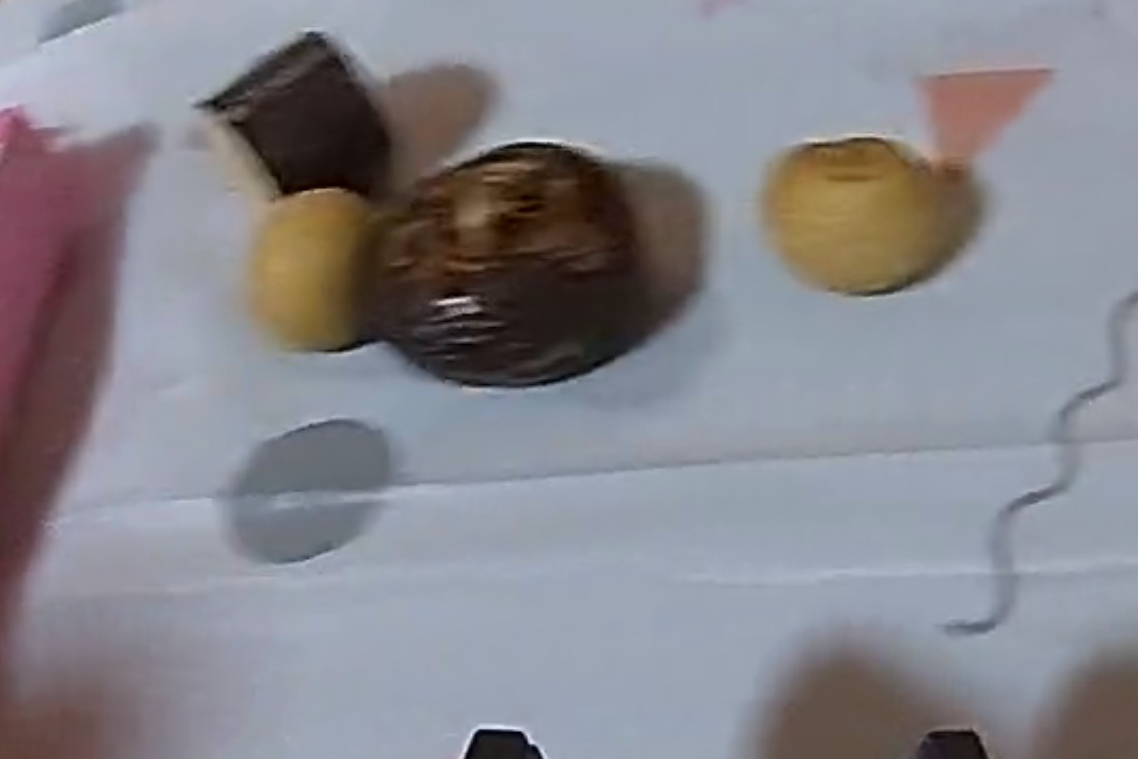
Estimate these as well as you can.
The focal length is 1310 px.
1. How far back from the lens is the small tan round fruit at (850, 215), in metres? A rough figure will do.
0.20
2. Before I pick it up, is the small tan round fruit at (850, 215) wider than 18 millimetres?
yep
